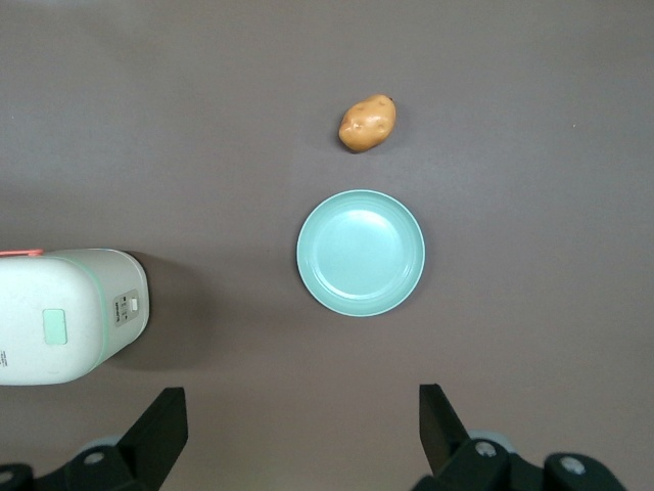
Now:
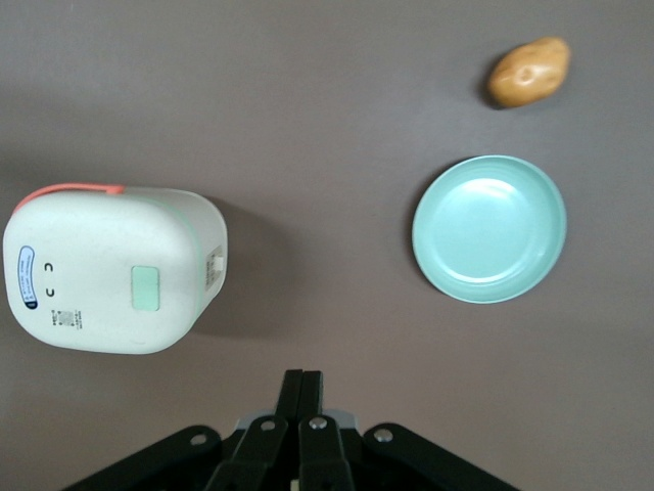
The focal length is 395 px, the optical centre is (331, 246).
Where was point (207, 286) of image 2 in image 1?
[119, 323]
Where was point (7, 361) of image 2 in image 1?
out of view
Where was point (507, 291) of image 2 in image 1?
[388, 303]
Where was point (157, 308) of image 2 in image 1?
[66, 341]
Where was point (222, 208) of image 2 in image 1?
[141, 259]
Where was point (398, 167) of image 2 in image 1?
[281, 209]
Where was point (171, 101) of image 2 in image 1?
[94, 178]
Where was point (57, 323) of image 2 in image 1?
out of view
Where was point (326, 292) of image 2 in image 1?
[237, 321]
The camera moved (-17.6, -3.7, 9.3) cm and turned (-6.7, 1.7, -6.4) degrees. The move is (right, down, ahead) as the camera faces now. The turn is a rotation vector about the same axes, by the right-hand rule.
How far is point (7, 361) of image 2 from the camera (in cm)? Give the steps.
Match in image 1: out of view, so can't triangulate
Depth ~ 59.5 cm
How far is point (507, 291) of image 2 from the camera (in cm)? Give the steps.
Match in image 1: (388, 303)
Lens distortion: small
Without the rotation = (388, 303) rotated by (6.7, -1.7, 6.4) degrees = (372, 262)
Disparity in x = 372 - 507 = -135 px
Pixels from centre = 372 - 331 = 41 px
Depth = (focal length * move right - pixels from centre * move ahead) / disparity = (395 * (-17.6) - 41 * 9.3) / (-135) = (-6952 - 381.3) / (-135) = -7333.3 / (-135) = 54.3 cm
